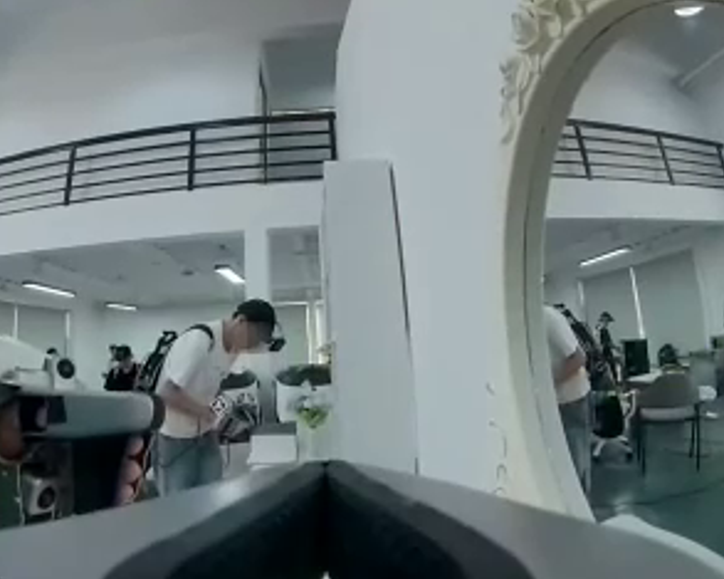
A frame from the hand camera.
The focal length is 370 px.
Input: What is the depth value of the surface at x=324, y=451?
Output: 150.6 centimetres, roughly.
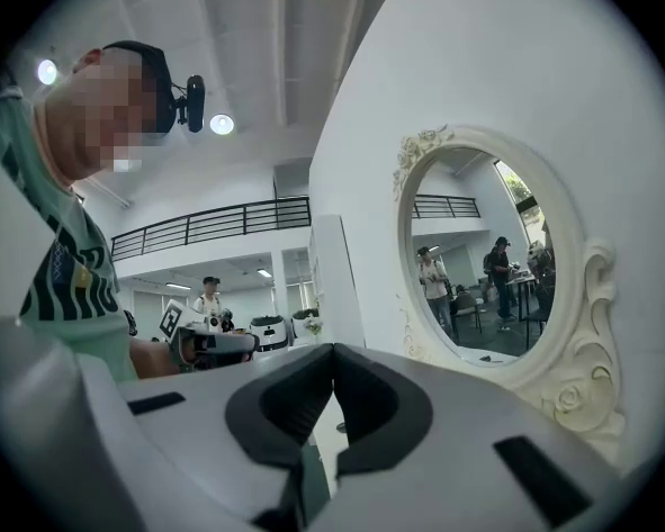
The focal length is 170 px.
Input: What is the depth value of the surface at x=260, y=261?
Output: 361.3 centimetres, roughly.
